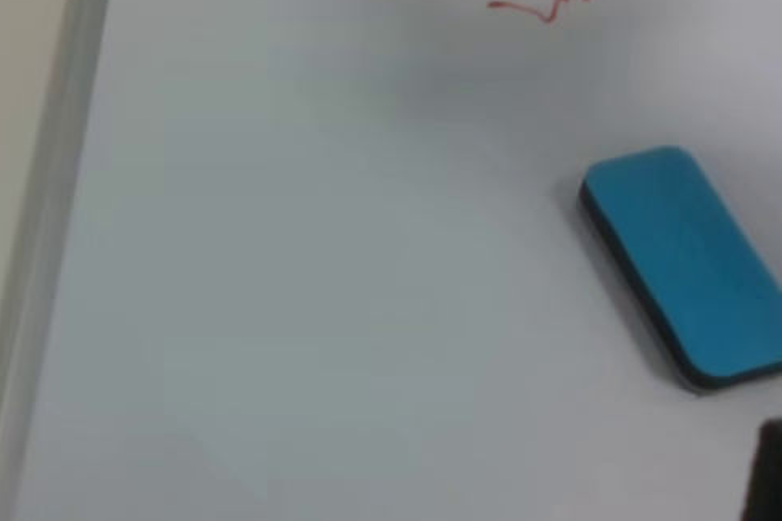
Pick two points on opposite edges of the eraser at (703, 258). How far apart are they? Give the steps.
Physical span ≈ 5.1 cm
Edge pixels: (636, 298), (744, 235)
Apparent span = √((744 − 636)² + (298 − 235)²) = 125 px
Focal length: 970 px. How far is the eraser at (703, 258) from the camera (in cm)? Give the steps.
Depth = focal length × physical span / apparent span = 970 × 5.1 / 125 = 39.6 cm
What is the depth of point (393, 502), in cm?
35.1
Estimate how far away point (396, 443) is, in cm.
36.5
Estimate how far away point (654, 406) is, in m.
0.372
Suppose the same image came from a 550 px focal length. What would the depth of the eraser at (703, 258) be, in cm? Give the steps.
Depth = focal length × physical span / apparent span = 550 × 5.1 / 125 = 22.4 cm
